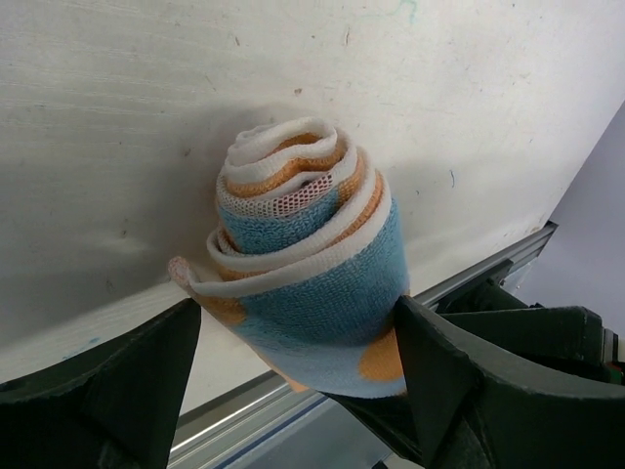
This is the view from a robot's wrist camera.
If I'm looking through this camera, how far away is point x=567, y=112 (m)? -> About 0.394m.
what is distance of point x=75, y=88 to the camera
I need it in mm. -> 100mm.
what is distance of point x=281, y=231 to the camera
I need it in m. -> 0.113m.
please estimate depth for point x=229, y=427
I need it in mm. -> The camera is 264mm from point x=229, y=427.
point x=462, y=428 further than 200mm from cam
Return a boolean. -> false
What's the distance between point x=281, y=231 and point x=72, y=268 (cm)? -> Best guess: 7.4cm.
